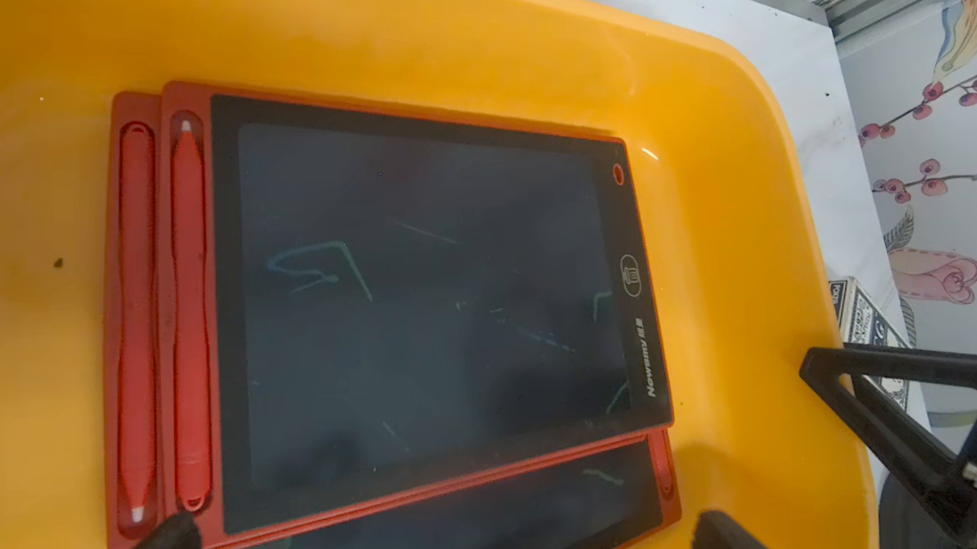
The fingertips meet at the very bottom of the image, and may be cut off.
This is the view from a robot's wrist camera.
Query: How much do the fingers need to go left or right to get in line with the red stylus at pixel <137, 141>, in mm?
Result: Close to 102 mm left.
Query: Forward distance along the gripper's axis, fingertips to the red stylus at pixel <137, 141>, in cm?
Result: Approximately 10.0 cm.
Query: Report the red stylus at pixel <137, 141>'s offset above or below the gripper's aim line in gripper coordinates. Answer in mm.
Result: Move the gripper 46 mm up.
